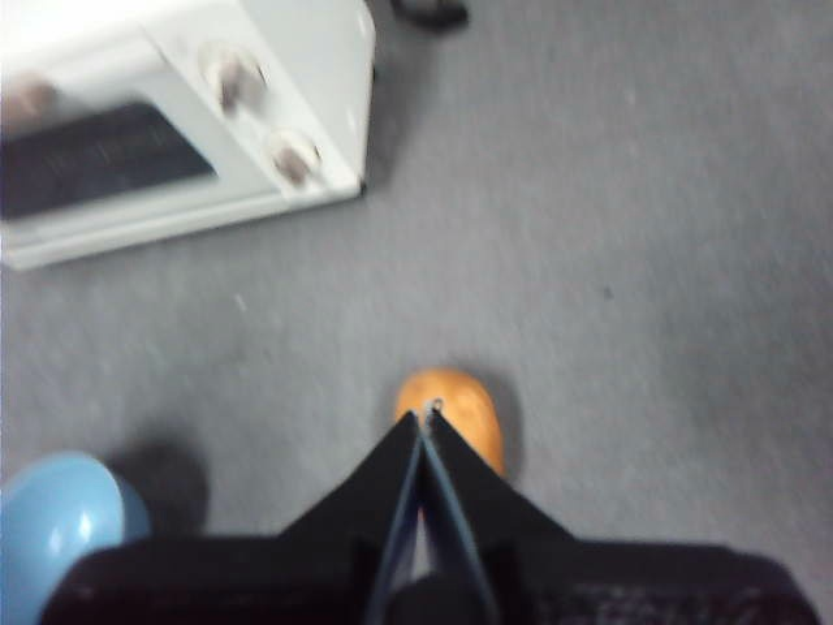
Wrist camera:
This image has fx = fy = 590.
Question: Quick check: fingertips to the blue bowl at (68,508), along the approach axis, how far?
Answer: 0.213 metres.

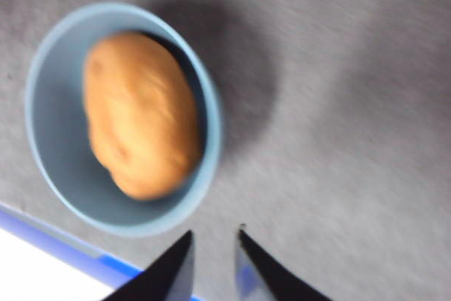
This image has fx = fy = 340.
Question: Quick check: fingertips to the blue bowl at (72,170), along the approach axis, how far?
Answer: 0.090 metres.

